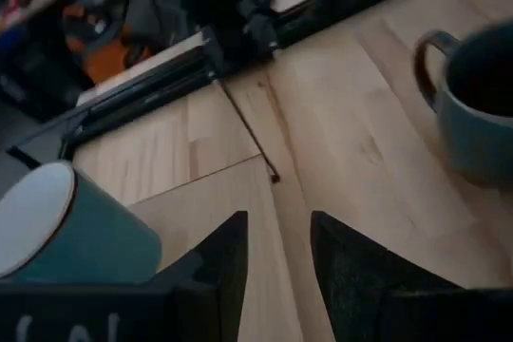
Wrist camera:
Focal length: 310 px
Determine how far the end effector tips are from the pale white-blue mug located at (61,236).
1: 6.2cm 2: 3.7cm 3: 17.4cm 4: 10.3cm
3: 17.4cm
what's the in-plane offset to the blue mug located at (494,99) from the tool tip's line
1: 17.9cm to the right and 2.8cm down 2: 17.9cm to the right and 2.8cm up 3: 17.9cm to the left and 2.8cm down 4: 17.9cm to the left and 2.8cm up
2: 17.9cm to the right and 2.8cm up
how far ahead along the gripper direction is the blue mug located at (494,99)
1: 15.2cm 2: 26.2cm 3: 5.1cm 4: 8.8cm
1: 15.2cm
